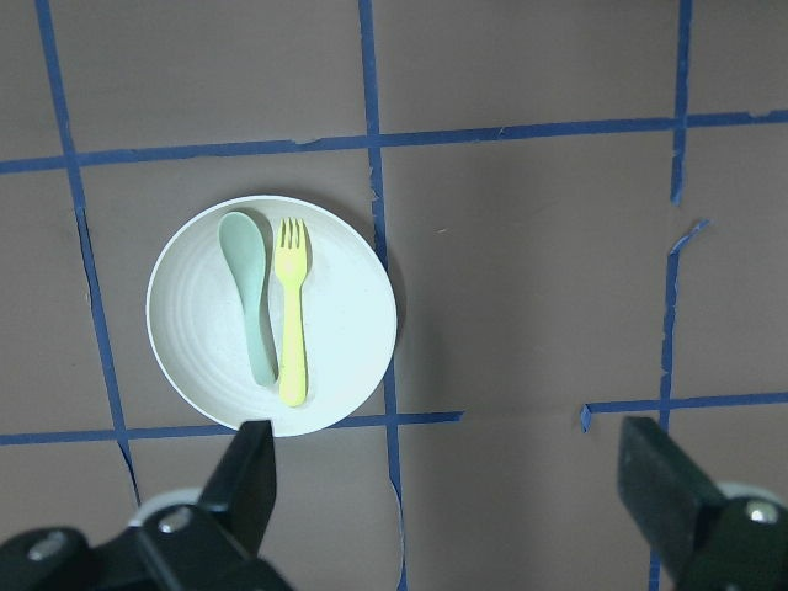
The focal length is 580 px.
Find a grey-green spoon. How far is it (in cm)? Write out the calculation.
Pixel: (241, 243)
Edge pixels: (234, 212), (275, 377)
Apparent size = sqrt((275 - 234)^2 + (377 - 212)^2) = 170 px
Actual size: about 14.1 cm
Depth = focal length * actual size / apparent size = 580 * 14.1 / 170 = 48.1 cm
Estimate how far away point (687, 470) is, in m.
0.12
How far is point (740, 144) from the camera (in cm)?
45.2
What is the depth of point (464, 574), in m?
0.54
